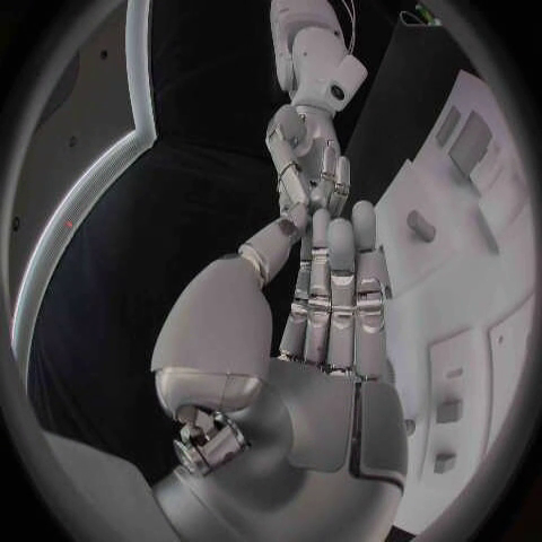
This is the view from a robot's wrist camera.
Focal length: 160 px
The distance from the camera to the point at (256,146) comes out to 1129 mm.
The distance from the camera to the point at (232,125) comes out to 1015 mm.
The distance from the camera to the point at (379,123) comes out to 259 mm.
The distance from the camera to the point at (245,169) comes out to 1153 mm.
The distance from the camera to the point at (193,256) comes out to 779 mm.
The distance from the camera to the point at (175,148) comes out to 1137 mm.
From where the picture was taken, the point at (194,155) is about 1129 mm away.
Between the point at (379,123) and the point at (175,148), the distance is 1646 mm.
